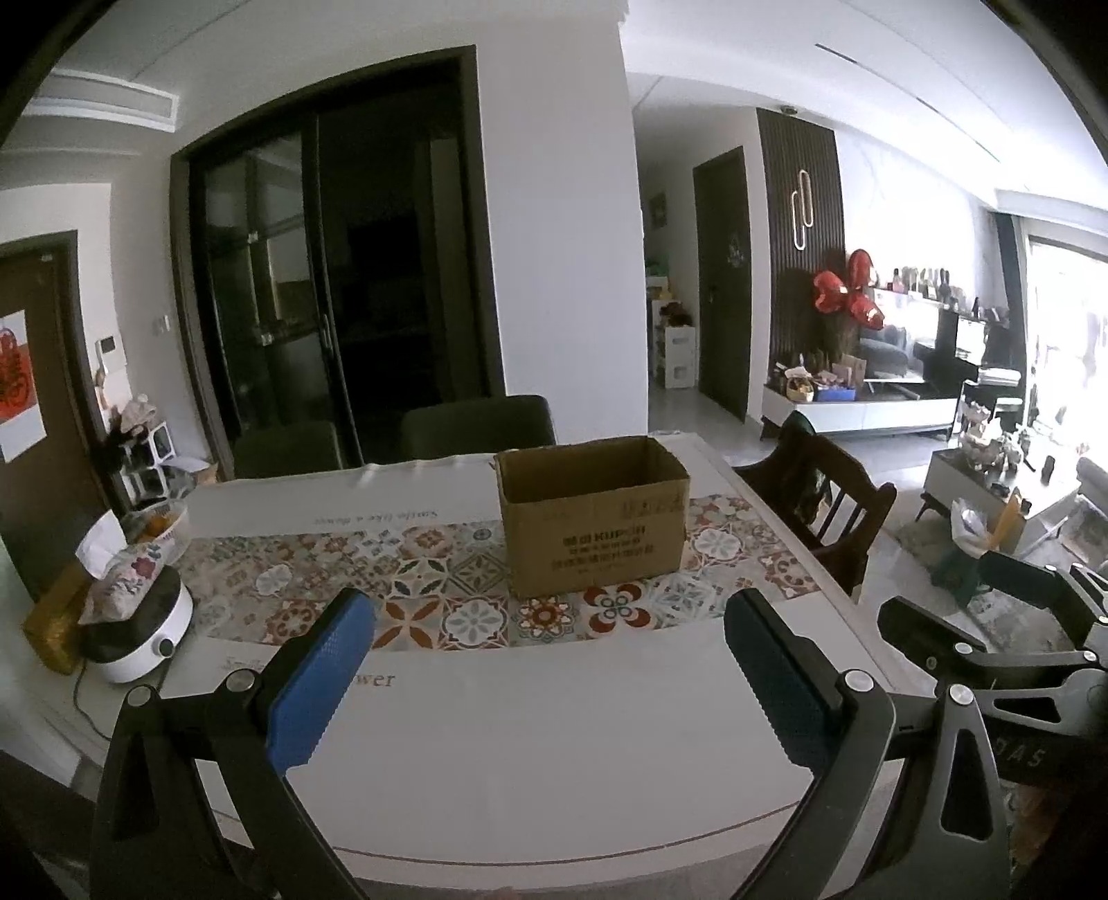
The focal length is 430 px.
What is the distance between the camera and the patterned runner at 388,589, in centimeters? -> 57.0 centimeters.
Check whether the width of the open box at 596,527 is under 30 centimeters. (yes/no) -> Yes.
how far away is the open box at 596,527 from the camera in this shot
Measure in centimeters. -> 49.9 centimeters.
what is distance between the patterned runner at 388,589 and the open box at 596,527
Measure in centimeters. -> 31.5 centimeters.
